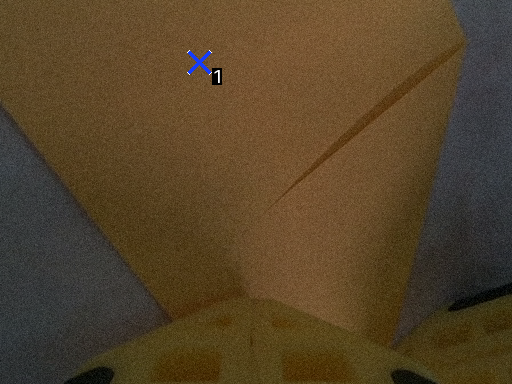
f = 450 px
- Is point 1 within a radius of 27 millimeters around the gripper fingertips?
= nope
